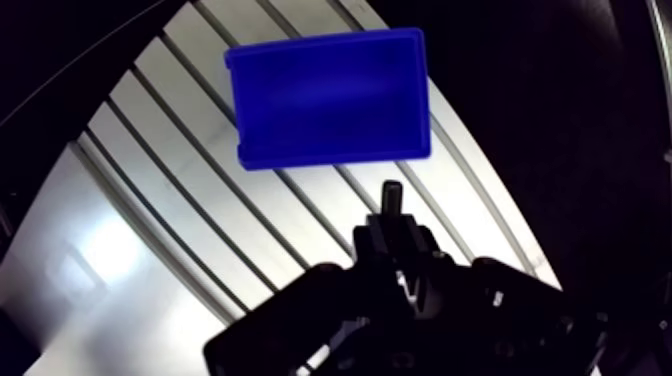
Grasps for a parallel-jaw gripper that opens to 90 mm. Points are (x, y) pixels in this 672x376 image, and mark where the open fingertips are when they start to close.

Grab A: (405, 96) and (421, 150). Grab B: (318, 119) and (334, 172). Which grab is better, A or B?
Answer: B

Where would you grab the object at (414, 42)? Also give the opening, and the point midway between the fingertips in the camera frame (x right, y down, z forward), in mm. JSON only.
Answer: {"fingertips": [[372, 83], [446, 85]], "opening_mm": 64, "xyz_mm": [74, -91, 309]}

